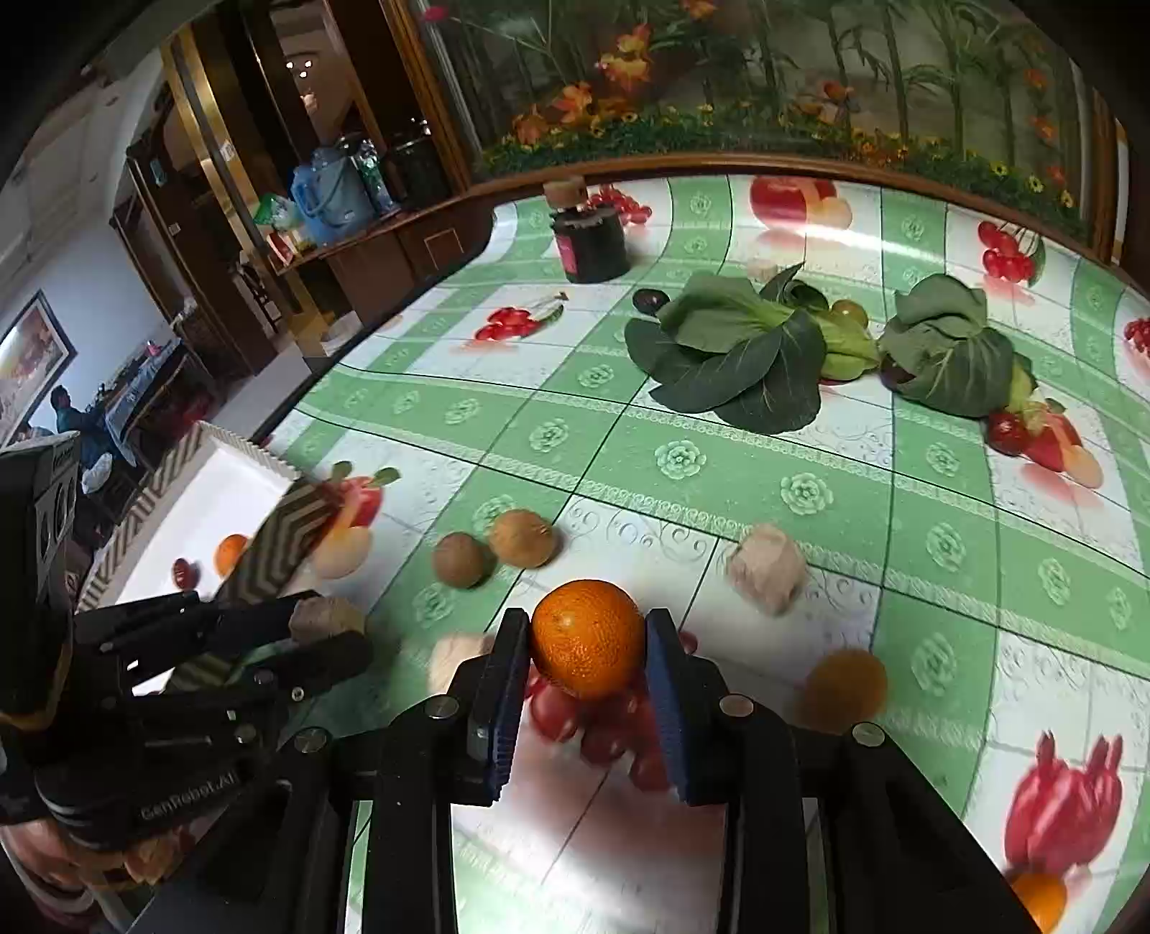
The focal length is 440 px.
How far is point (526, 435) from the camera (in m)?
0.23
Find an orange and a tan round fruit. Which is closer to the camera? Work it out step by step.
Orange: pixel (589, 636), depth ≈ 10.7 cm
Tan round fruit: pixel (521, 537), depth ≈ 16.5 cm
Depths: 10.7 < 16.5
Closer to the camera: orange
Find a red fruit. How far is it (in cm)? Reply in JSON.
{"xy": [648, 777], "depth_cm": 12.1}
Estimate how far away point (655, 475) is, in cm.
19.3
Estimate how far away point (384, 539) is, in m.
0.21
